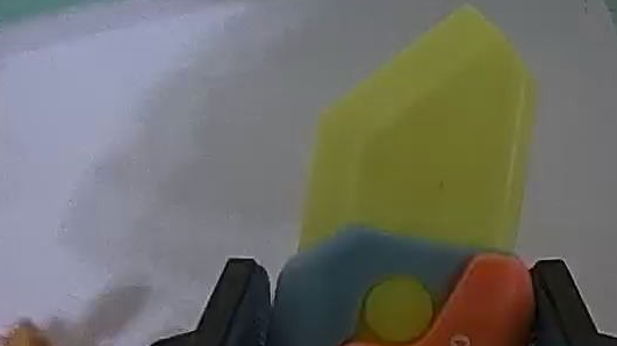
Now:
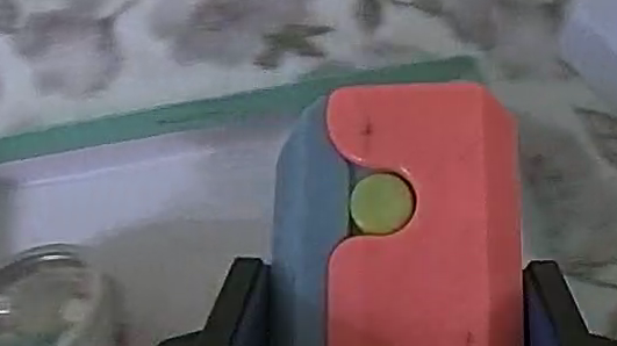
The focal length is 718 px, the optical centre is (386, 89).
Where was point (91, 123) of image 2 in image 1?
out of view
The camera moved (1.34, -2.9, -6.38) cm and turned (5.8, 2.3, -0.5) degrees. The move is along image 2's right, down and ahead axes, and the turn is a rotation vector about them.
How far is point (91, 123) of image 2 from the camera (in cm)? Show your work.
Same point in image 1: out of view, so can't triangulate
Depth by eye ≈ 26.4 cm
